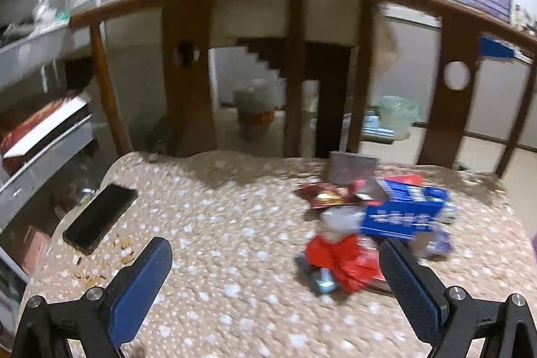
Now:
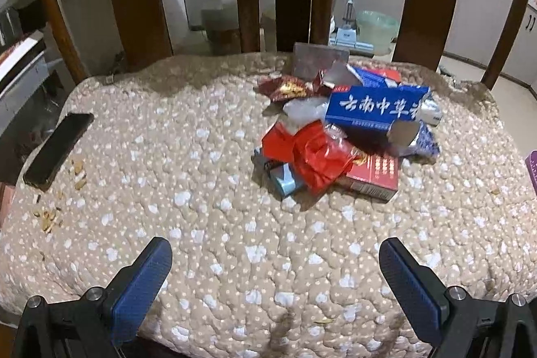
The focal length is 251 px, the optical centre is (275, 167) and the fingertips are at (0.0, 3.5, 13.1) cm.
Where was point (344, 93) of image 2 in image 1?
[376, 207]
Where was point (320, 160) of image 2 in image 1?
[354, 267]
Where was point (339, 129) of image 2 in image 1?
[370, 239]
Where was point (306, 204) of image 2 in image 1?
[340, 301]
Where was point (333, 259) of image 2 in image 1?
[361, 344]
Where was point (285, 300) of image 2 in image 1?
out of view
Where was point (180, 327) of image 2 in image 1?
out of view
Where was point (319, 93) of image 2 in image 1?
[353, 201]
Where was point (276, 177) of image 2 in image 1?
[315, 279]
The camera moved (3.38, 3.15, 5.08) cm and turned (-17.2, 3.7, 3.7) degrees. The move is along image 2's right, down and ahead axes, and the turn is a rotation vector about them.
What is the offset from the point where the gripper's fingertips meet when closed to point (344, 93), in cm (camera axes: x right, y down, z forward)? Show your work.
Match in image 1: (376, 207)
Lens distortion: too large to triangulate
Estimated depth ~ 25.6 cm
Right of the camera ~ 7.4 cm
Down from the camera ~ -8.0 cm
From the fingertips = (right, down, depth) - fingertips = (7.4, -8.0, 25.6) - (0.0, 3.5, 13.1) = (7.4, -11.5, 12.5) cm
Between the fingers? no
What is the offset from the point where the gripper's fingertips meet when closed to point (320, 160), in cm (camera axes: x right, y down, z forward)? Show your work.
Match in image 1: (354, 267)
Lens distortion: too large to triangulate
Estimated depth ~ 22.5 cm
Right of the camera = (x - centre x) * depth / focal length = (320 - 275) * 22.5 / 251 = 4.0 cm
Down from the camera = (y - centre y) * depth / focal length = (160 - 167) * 22.5 / 251 = -0.6 cm
From the fingertips = (right, down, depth) - fingertips = (4.0, -0.6, 22.5) - (0.0, 3.5, 13.1) = (4.0, -4.1, 9.4) cm
Between the fingers? no
